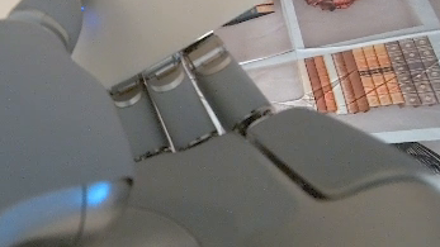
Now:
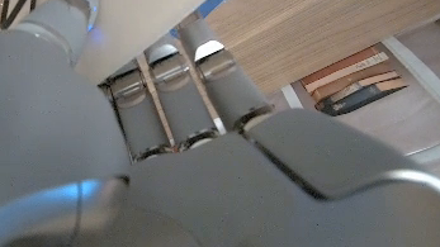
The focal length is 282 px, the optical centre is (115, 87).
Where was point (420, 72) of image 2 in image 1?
[286, 5]
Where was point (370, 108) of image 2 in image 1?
[246, 23]
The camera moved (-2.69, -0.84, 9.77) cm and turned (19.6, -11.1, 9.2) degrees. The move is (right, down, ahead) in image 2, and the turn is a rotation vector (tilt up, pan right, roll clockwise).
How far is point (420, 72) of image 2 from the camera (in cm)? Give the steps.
Same point in image 1: (286, 5)
Lens distortion: small, but non-square pixels can throw off triangulation
Depth by eye ≈ 43.7 cm
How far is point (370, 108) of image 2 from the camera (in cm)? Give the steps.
Same point in image 1: (246, 23)
Lens distortion: small, but non-square pixels can throw off triangulation
Depth by eye ≈ 45.6 cm
